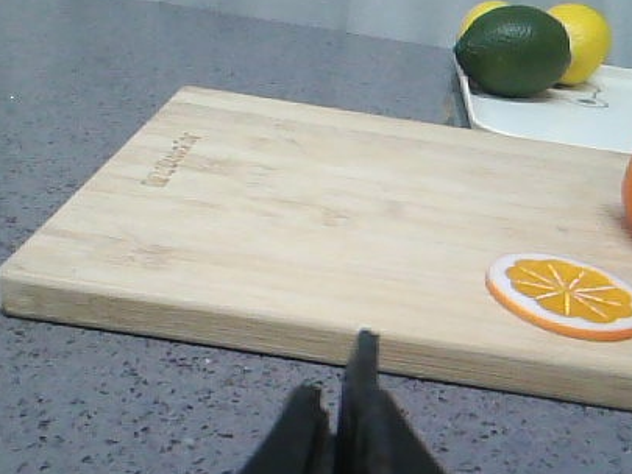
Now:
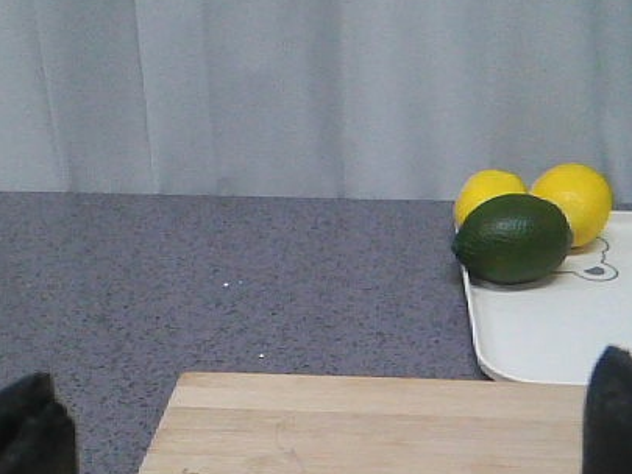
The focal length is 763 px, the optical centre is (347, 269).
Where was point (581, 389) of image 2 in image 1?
[570, 145]
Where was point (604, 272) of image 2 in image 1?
[595, 103]
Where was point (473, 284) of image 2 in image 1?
[471, 87]
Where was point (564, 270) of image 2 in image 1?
[556, 97]
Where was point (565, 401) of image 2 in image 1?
[555, 149]
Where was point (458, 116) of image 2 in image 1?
out of view
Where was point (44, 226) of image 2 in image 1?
[42, 3]
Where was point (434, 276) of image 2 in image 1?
[432, 85]
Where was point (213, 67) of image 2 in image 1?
out of view
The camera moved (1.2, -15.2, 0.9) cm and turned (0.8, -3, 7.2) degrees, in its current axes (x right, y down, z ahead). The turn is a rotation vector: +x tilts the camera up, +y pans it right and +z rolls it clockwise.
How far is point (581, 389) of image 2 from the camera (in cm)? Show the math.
Match in image 1: (570, 145)
Lens distortion: small
With the camera's turn undone = (570, 145) rotated by (-0.8, 3, -7.2) degrees = (596, 124)
Parallax in y = 124 - 389 = -265 px
Pixels from centre = 124 - 269 = -145 px
Depth = (focal length * move down - pixels from centre * move ahead) / parallax = (763 * (-15.2) - (-145) * 0.9) / (-265) = (-11597.6 - (-130.5)) / (-265) = -11467.1 / (-265) = 43.3 cm
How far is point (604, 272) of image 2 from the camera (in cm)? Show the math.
Match in image 1: (595, 103)
Lens distortion: small
With the camera's turn undone = (595, 103) rotated by (-0.8, 3, -7.2) degrees = (616, 79)
Parallax in y = 79 - 272 = -193 px
Pixels from centre = 79 - 269 = -190 px
Depth = (focal length * move down - pixels from centre * move ahead) / parallax = (763 * (-15.2) - (-190) * 0.9) / (-193) = (-11597.6 - (-171)) / (-193) = -11426.6 / (-193) = 59.2 cm
